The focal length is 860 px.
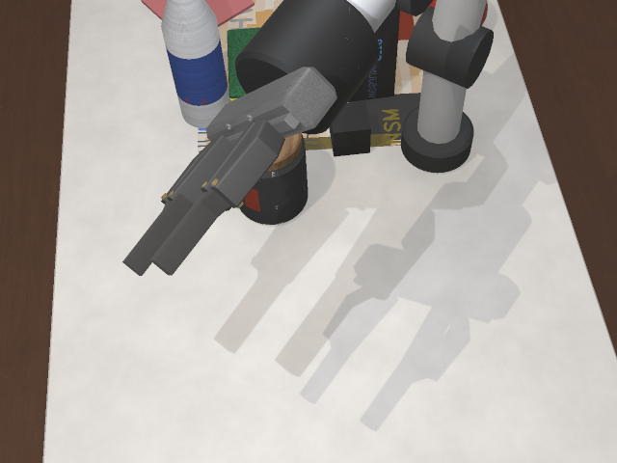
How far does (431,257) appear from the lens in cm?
91.0

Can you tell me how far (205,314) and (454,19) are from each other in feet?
1.255

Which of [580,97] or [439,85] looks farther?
[580,97]

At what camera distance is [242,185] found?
48.0 cm

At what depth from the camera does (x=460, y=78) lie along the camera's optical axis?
0.837 meters

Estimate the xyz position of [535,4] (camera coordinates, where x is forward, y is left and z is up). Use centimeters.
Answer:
(229.8, -60.9, 60.9)

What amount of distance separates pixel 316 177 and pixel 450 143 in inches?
6.08

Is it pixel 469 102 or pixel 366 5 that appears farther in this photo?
pixel 469 102

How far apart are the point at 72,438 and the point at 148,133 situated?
374mm

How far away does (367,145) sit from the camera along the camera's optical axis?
0.976m

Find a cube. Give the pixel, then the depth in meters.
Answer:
(351, 130), 0.953 meters

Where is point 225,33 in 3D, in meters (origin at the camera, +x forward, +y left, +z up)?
(1.103, 0.107, 0.255)

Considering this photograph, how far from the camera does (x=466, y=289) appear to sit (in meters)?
0.887

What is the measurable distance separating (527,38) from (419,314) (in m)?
1.548

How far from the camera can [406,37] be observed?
1088 mm

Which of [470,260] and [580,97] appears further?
[580,97]

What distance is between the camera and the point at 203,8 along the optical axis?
35.15 inches

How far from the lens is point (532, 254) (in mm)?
908
